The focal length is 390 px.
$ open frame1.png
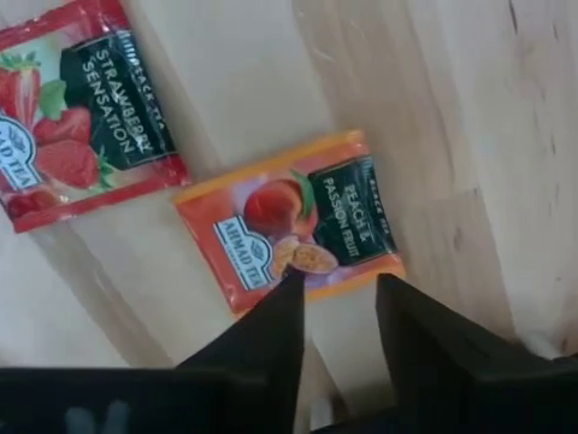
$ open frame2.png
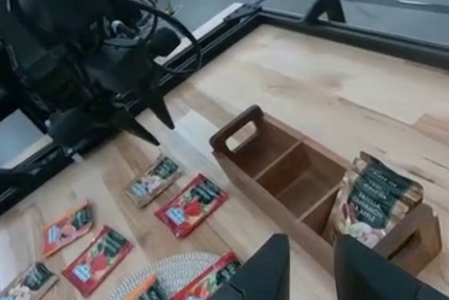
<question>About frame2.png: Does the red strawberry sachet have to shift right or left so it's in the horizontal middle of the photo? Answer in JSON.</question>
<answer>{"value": "right"}</answer>
